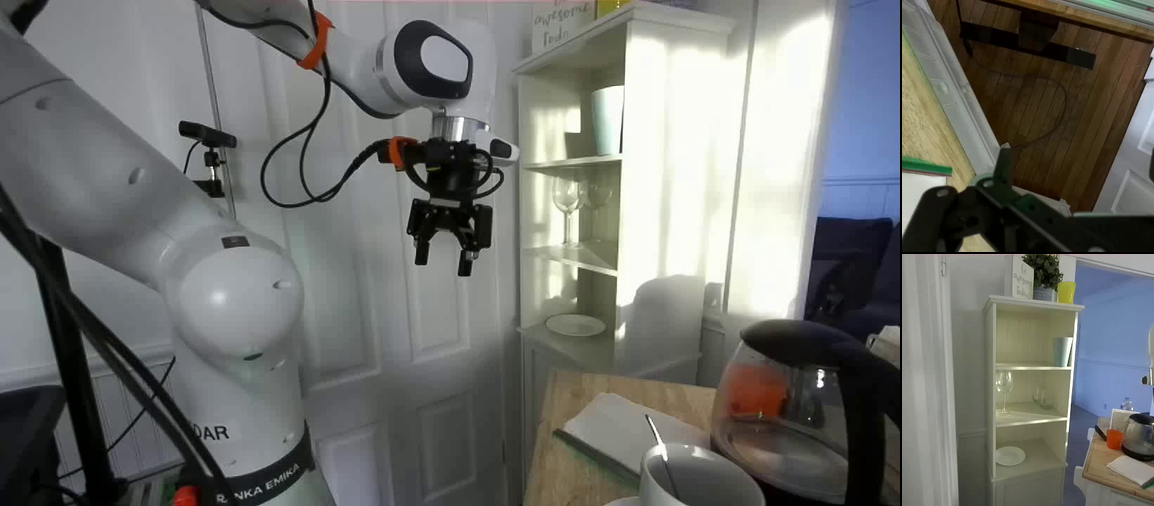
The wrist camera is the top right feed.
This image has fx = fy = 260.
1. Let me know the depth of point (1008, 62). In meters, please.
1.261 m.
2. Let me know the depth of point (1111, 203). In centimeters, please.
121.6 cm.
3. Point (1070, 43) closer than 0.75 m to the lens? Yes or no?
No.
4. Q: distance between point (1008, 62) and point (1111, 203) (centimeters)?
84.4 cm.
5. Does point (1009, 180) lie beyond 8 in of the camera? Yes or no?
No.
